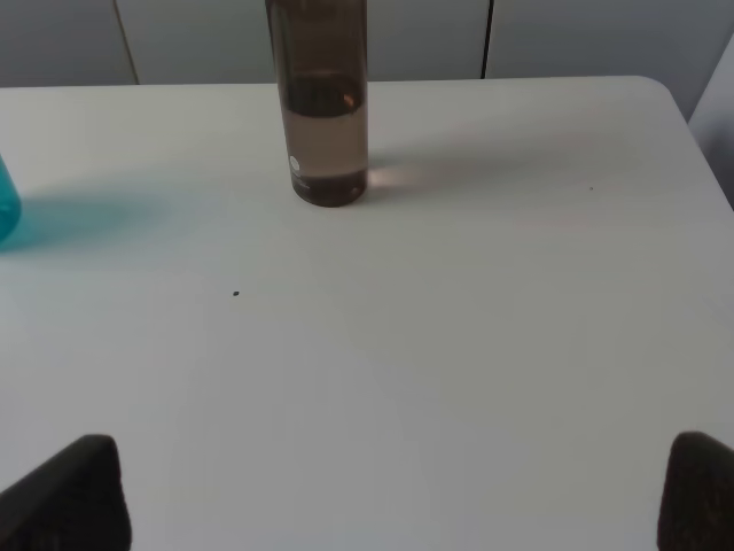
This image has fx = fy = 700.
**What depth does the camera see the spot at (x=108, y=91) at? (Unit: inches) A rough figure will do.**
Estimated at 26 in.

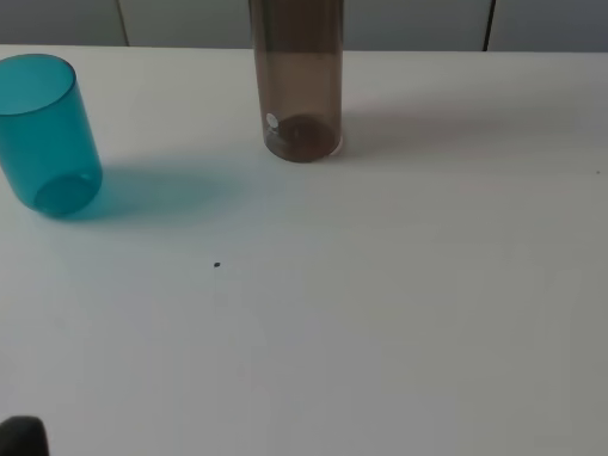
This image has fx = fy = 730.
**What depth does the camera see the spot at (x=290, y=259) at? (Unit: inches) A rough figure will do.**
Estimated at 20 in.

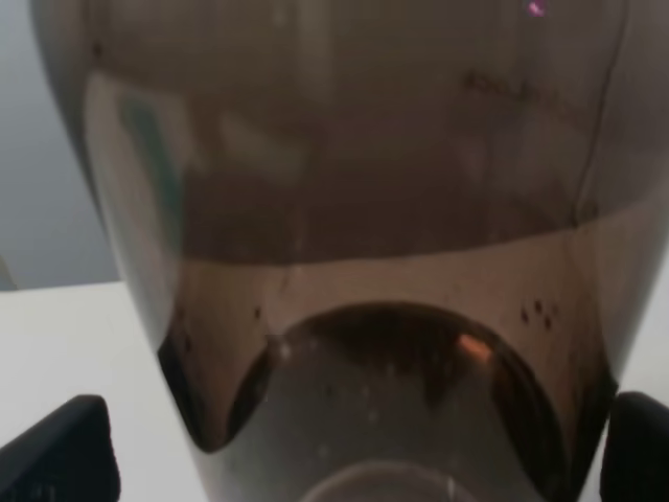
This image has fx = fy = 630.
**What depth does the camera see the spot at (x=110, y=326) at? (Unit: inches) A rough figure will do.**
Estimated at 12 in.

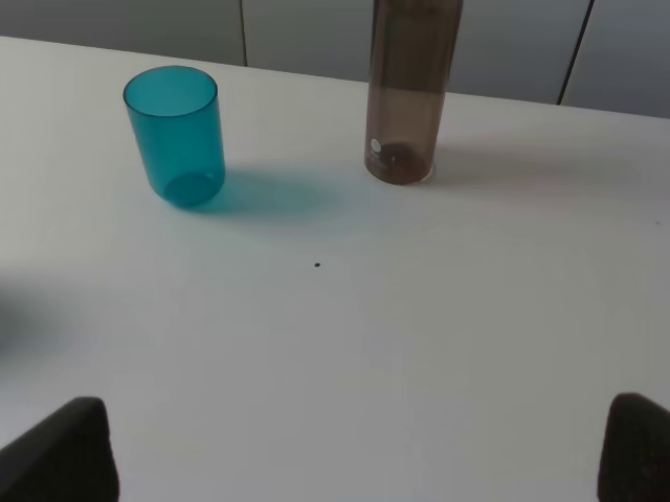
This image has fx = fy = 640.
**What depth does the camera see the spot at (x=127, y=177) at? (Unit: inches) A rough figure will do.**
Estimated at 22 in.

